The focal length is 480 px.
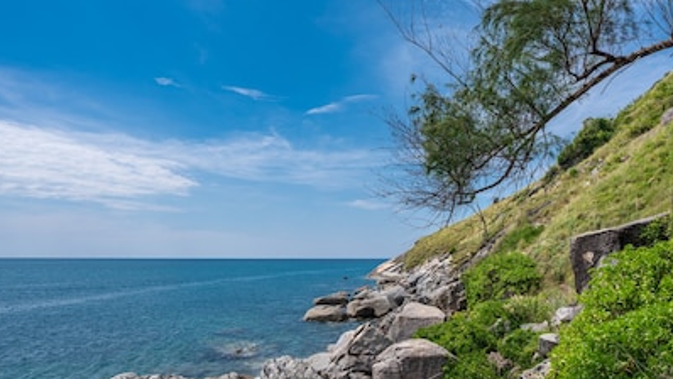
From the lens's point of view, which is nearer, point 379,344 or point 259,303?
point 379,344

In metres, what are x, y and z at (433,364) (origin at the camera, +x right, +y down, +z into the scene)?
(2.40, 4.23, 11.32)

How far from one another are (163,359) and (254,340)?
520cm

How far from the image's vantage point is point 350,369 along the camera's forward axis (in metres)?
12.6

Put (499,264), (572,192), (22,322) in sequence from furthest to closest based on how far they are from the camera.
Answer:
(22,322)
(572,192)
(499,264)

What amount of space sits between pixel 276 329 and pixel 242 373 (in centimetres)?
1201

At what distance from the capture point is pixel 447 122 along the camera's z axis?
5.29 metres

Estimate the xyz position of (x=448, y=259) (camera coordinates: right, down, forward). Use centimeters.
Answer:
(929, 570, 3778)

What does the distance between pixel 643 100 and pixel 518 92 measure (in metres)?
35.5

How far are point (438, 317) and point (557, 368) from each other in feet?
30.7

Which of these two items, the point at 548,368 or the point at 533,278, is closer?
the point at 548,368

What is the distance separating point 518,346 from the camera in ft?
38.3

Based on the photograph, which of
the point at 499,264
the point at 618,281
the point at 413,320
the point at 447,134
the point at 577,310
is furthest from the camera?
the point at 499,264

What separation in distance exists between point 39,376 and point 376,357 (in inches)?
757

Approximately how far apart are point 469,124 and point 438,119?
0.36 metres

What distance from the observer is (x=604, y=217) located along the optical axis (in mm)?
17828

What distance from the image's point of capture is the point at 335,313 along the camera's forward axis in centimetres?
3474

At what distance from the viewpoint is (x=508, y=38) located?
4909 millimetres

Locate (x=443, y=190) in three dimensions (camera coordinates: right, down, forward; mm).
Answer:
(1297, 10, 5519)

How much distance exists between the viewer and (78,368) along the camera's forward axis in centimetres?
2571

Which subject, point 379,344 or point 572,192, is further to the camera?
point 572,192

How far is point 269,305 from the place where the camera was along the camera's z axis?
49223 mm

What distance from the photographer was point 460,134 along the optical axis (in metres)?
5.23
